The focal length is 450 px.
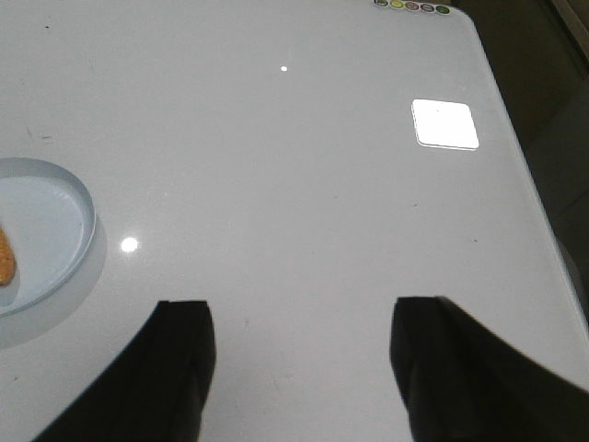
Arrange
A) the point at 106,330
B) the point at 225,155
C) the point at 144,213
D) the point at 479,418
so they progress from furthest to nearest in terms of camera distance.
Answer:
the point at 225,155 > the point at 144,213 > the point at 106,330 > the point at 479,418

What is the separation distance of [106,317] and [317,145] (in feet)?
1.038

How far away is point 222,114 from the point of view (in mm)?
594

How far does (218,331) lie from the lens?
43.1cm

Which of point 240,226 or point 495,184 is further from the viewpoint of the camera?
point 495,184

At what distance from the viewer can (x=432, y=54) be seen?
724mm

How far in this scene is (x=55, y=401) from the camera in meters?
0.382

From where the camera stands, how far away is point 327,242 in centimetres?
50.1

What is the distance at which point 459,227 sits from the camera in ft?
1.754

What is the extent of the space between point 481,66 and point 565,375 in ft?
1.562

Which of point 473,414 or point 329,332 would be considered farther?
point 329,332

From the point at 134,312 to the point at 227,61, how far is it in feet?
1.276

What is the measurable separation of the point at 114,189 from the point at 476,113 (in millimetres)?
499

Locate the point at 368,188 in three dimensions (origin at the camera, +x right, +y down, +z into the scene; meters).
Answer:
(0.094, -0.027, 0.552)

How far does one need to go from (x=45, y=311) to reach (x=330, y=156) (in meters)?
0.356

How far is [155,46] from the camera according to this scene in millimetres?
656

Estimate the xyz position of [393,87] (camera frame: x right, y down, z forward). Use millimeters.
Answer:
(149, -181, 667)

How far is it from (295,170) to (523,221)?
28.1 cm

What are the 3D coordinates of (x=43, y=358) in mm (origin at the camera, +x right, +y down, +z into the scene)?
(-217, 130, 400)

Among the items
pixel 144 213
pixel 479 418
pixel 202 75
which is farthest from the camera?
pixel 202 75

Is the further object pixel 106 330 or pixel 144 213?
pixel 144 213

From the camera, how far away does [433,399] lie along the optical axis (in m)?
0.083

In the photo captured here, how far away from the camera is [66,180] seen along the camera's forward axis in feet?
1.639
